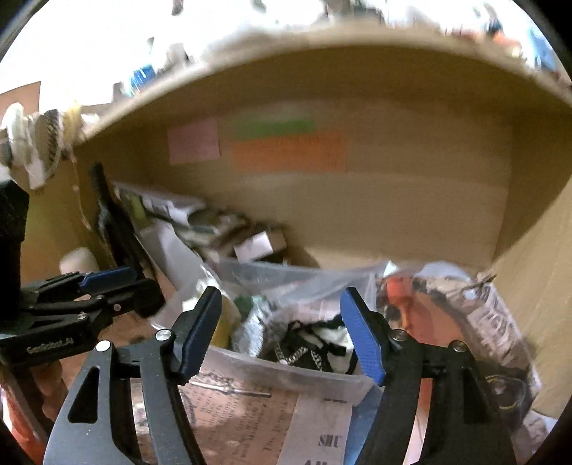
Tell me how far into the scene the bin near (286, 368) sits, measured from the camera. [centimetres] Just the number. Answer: 17.5
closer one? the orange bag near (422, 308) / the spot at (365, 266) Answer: orange bag near (422, 308)
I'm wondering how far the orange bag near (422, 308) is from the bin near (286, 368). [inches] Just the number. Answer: 10.5
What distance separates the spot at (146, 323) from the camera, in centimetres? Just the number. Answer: 32.0
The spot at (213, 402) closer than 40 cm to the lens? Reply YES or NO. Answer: YES
